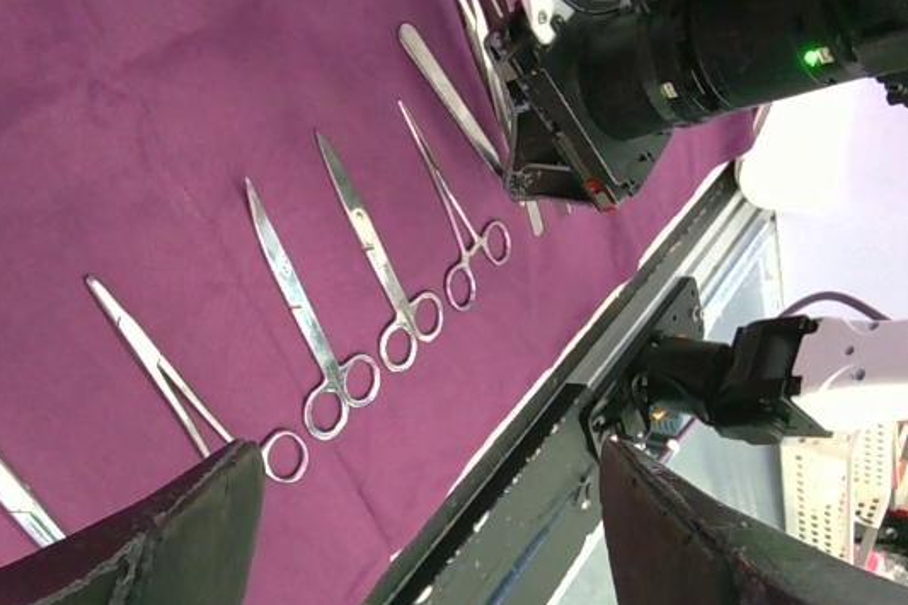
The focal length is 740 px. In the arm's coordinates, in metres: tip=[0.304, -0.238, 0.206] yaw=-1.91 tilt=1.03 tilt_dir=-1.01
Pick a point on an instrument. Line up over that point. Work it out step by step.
Instrument: pixel (162, 374)
Going straight down, the gripper lands at: (68, 357)
Gap right in the image ≈ 0.038 m
Gap up in the image ≈ -0.011 m
Image right, in the arm's axes = (cos(yaw), sin(yaw)) = (cos(-1.91), sin(-1.91)) = (-0.333, -0.943)
Image up, in the arm's axes = (-sin(yaw), cos(yaw)) = (0.943, -0.333)
Move = gap right · image right + gap up · image up = 0.038 · (-0.333, -0.943) + (-0.011) · (0.943, -0.333) = (-0.023, -0.032) m
Target = tip + move = (0.304, -0.238) + (-0.023, -0.032) = (0.281, -0.270) m
Distance to move = √((-0.023)² + (-0.032)²) = 0.039 m
Already lined up (within 0.02 m)? 0.039 ≥ 0.02, so no
